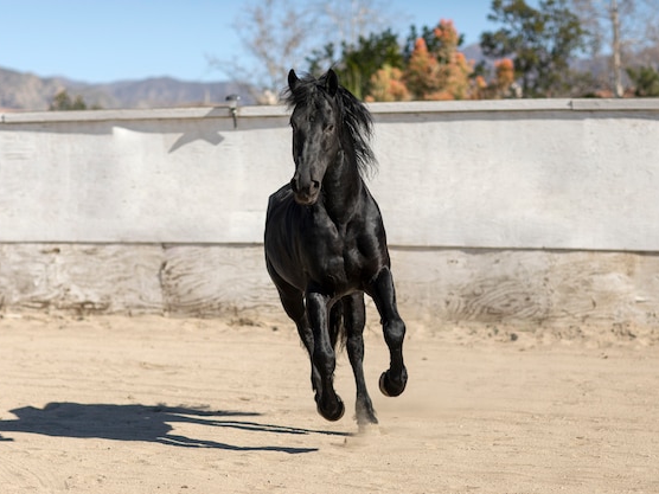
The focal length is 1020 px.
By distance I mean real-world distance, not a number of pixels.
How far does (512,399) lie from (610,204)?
3411mm

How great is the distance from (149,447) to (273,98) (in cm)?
2300

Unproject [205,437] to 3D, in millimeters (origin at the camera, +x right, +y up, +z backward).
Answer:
(-805, -1240, -6614)

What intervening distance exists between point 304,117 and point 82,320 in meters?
6.78

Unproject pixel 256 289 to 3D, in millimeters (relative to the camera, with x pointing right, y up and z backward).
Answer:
(-806, -472, -11263)

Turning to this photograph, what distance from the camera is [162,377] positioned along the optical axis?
29.1ft

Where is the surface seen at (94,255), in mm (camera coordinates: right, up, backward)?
(-2726, -96, -11776)

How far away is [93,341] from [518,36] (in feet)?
57.6

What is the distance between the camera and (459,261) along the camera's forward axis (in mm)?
10692

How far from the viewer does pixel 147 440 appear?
6516 millimetres

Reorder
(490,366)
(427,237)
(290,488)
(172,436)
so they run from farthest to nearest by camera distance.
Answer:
1. (427,237)
2. (490,366)
3. (172,436)
4. (290,488)

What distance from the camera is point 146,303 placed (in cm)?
1165

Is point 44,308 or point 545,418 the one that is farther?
point 44,308

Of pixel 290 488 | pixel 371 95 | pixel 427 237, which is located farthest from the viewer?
pixel 371 95

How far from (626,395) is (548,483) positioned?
2.78m

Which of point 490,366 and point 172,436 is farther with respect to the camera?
point 490,366

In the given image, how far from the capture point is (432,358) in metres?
9.57

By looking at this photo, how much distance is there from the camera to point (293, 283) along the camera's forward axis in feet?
22.4

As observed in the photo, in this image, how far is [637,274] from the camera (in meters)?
10.2

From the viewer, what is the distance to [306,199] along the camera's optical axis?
5.38 metres

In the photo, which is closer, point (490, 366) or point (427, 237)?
point (490, 366)

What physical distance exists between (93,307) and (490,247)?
4.64 metres

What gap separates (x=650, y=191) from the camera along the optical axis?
10296 mm
